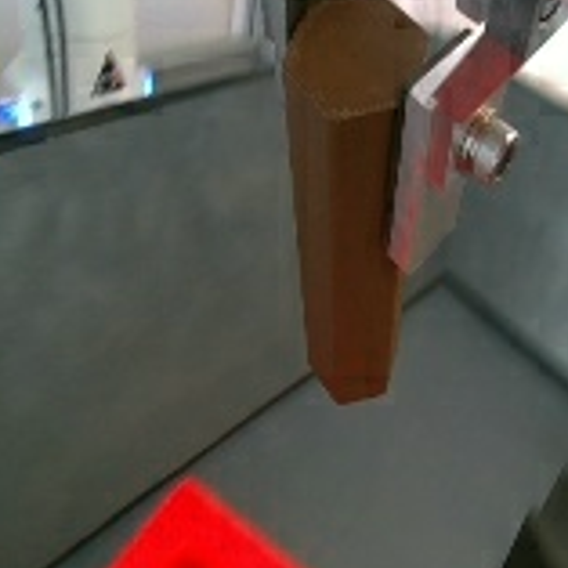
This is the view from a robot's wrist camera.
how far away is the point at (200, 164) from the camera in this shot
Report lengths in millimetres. 482
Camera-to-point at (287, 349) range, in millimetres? 514
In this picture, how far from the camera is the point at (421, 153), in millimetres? 109
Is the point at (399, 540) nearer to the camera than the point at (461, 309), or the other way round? point at (399, 540)
